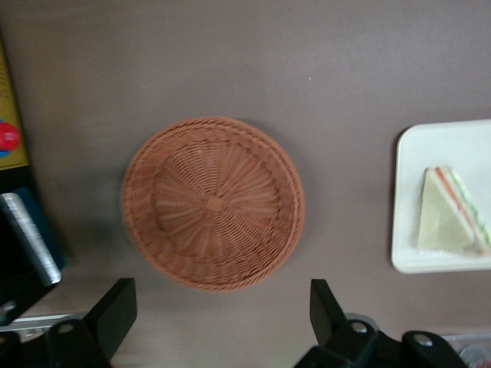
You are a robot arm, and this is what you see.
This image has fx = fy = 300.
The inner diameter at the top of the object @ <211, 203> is 27.4 cm.
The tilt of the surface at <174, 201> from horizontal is 1 degree.
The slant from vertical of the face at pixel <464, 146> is 90 degrees.
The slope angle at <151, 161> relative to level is 57 degrees.
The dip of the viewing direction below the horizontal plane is 75 degrees.
